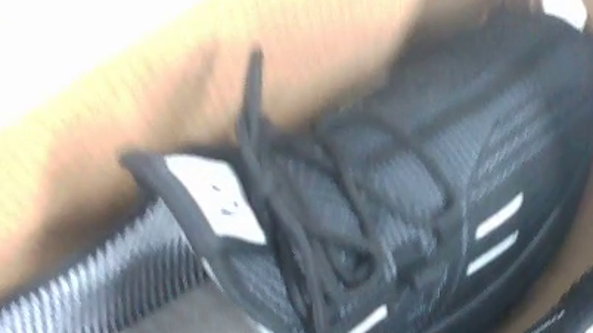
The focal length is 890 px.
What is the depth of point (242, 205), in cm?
27.7
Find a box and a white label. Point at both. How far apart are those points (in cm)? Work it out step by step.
Box: at (98, 36), depth ~ 26.8 cm
White label: at (213, 183), depth ~ 26.8 cm
Difference across the image ~ 5.5 cm
Depth difference = 26.8 - 26.8 = 0.0 cm
Straight-line distance = sqrt(difference across the image**2 + depth difference**2) = sqrt(5.5**2 + 0.0**2) = 5.5 cm
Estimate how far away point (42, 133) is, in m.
0.277
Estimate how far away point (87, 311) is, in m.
0.326
